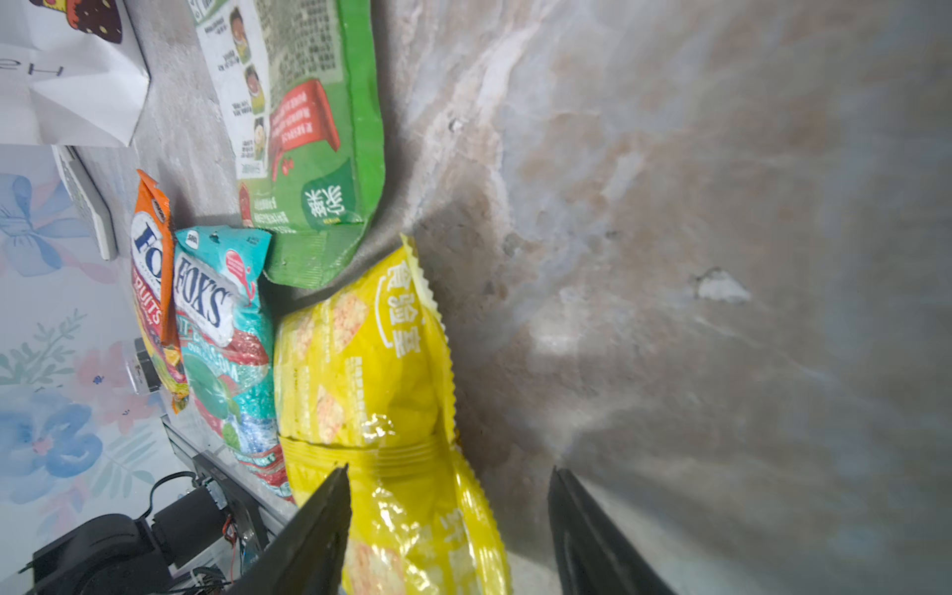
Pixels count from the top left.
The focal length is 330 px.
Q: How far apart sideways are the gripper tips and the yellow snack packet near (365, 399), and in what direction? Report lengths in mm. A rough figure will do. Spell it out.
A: Twenty-five millimetres left
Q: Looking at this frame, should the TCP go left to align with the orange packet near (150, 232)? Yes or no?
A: Yes
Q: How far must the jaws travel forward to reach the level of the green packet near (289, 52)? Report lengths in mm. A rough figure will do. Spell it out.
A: Sixty-six millimetres
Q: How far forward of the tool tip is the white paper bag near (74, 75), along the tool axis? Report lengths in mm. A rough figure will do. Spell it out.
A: One hundred ninety millimetres
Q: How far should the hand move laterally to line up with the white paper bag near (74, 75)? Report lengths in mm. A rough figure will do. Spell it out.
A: Two hundred thirty-six millimetres left
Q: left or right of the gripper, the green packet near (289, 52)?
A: Left
